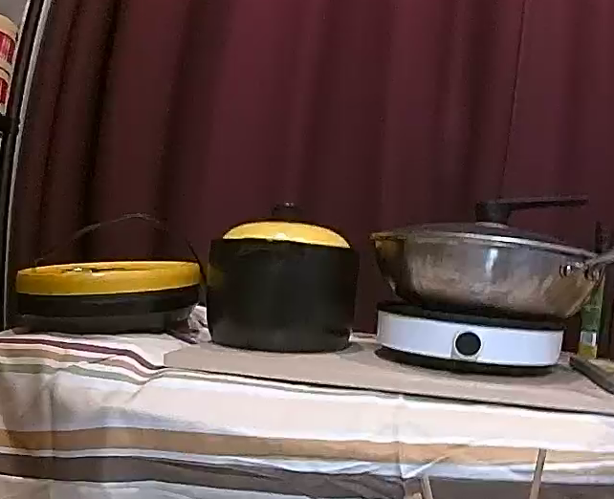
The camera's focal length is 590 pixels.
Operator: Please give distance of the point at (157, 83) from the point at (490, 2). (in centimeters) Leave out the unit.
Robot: 68.9
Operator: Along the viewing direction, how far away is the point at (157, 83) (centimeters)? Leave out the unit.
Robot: 120.0
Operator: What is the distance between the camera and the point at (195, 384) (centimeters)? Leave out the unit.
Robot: 66.2
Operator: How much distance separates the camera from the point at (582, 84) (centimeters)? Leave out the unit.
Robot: 104.6
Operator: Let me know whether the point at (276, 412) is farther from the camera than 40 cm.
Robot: yes
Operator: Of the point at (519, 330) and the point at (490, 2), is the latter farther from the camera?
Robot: yes
